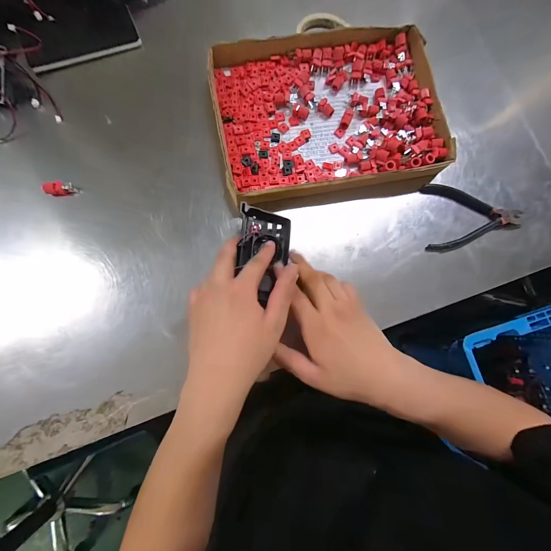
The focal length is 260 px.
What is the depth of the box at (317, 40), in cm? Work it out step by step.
Opposite edges: (215, 127), (438, 98)
Real size parallel to the image plane ~ 32.7 cm
Size in the image = sqrt((438 - 215)**2 + (127 - 98)**2) = 225 px
Distance from the camera = focal length * real size / size in the image = 260 * 32.7 / 225 = 37.8 cm
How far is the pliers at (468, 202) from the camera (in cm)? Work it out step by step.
Opposite edges: (418, 190), (520, 226)
Real size parallel to the image plane ~ 15.7 cm
Size in the image = sqrt((520 - 418)**2 + (226 - 190)**2) = 108 px
Distance from the camera = focal length * real size / size in the image = 260 * 15.7 / 108 = 37.8 cm
